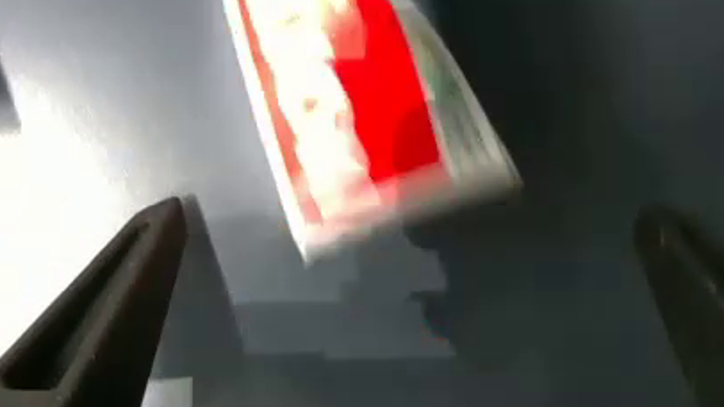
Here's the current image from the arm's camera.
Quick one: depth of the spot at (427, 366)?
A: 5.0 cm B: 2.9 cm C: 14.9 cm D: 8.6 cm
C: 14.9 cm
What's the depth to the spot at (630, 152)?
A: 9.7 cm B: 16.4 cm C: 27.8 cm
B: 16.4 cm
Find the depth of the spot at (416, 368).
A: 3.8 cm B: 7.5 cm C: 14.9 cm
C: 14.9 cm
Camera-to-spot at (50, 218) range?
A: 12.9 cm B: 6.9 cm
A: 12.9 cm
